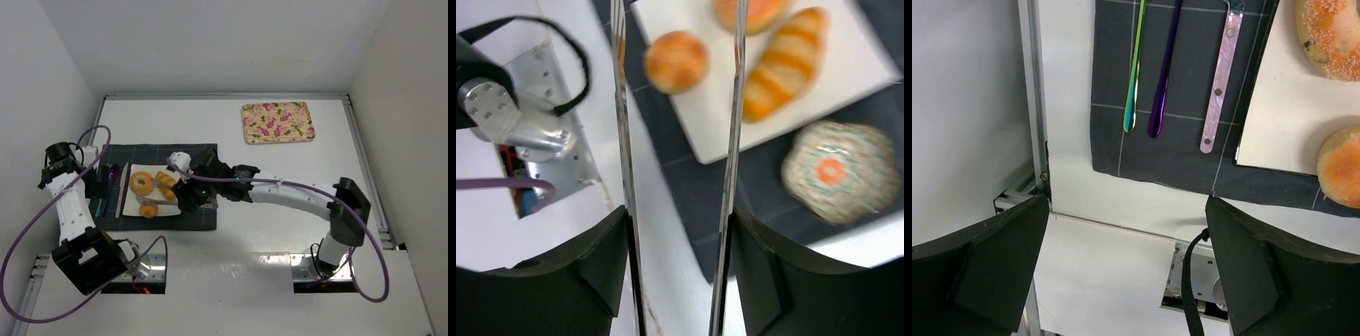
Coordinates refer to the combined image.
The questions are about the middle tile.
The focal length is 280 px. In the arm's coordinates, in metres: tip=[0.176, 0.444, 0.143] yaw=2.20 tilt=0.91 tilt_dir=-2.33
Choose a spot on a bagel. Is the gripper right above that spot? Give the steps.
Bagel: at (750, 10)
Going straight down, the gripper lands at: (714, 194)
Offset right in the picture ≈ 0.042 m
Offset up in the picture ≈ 0.186 m
Picture right, in the arm's axes = (cos(yaw), sin(yaw)) = (cos(2.20), sin(2.20)) = (-0.589, 0.808)
Picture up, in the arm's axes = (-sin(yaw), cos(yaw)) = (-0.808, -0.589)
Move = offset right × picture right + offset up × picture up = 0.042 × (-0.589, 0.808) + 0.186 × (-0.808, -0.589) = (-0.175, -0.076) m
Goal = tip + move = (0.176, 0.444) + (-0.175, -0.076) = (0.001, 0.368) m
Length of the move = √((-0.175)² + (-0.076)²) = 0.191 m
Lined up (within 0.02 m)? 0.191 ≥ 0.02, so no
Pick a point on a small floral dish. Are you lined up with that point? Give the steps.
Small floral dish: at (834, 171)
Going straight down, the gripper lands at: (714, 194)
Offset right in the picture ≈ 0.126 m
Offset up in the picture ≈ 0.024 m
Picture right, in the arm's axes = (cos(yaw), sin(yaw)) = (cos(2.20), sin(2.20)) = (-0.589, 0.808)
Picture up, in the arm's axes = (-sin(yaw), cos(yaw)) = (-0.808, -0.589)
Move = offset right × picture right + offset up × picture up = 0.126 × (-0.589, 0.808) + 0.024 × (-0.808, -0.589) = (-0.094, 0.088) m
Goal = tip + move = (0.176, 0.444) + (-0.094, 0.088) = (0.082, 0.532) m
Length of the move = √((-0.094)² + 0.088²) = 0.129 m
Lined up (within 0.02 m)? 0.129 ≥ 0.02, so no
